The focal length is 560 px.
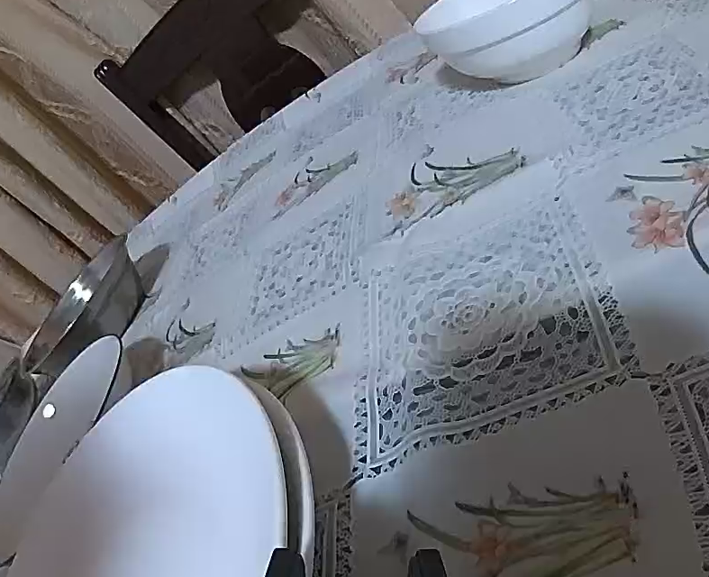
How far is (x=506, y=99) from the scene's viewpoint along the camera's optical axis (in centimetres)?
30.6

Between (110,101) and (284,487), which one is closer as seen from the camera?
(284,487)

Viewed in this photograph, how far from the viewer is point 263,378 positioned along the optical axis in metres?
0.257

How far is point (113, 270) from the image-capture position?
0.442m

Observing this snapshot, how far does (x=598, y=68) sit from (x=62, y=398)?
429 millimetres

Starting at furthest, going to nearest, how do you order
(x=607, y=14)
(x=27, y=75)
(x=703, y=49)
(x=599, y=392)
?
1. (x=27, y=75)
2. (x=607, y=14)
3. (x=703, y=49)
4. (x=599, y=392)

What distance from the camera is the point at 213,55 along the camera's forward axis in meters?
0.790

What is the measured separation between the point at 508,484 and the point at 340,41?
0.800 meters

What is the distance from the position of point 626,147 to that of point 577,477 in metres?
0.148

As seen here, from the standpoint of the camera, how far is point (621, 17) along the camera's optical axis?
0.303 metres

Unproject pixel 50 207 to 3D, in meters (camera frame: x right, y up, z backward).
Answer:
(-0.556, 0.178, -0.920)

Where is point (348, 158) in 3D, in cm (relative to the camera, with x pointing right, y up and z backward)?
(-0.5, 9.3, -38.8)

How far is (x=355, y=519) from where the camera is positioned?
0.165 metres

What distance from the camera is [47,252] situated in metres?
0.976

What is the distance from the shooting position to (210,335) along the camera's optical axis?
0.333 metres

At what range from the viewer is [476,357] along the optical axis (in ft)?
0.597

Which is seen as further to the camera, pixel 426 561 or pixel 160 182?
pixel 160 182

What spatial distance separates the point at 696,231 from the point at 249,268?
273 millimetres

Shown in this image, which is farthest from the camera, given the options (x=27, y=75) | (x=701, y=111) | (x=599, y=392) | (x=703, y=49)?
(x=27, y=75)

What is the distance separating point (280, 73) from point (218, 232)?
441mm

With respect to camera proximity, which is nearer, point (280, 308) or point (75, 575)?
point (75, 575)

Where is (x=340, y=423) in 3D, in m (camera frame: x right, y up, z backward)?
(-0.005, -0.050, -0.201)

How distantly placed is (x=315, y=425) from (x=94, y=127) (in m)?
0.876
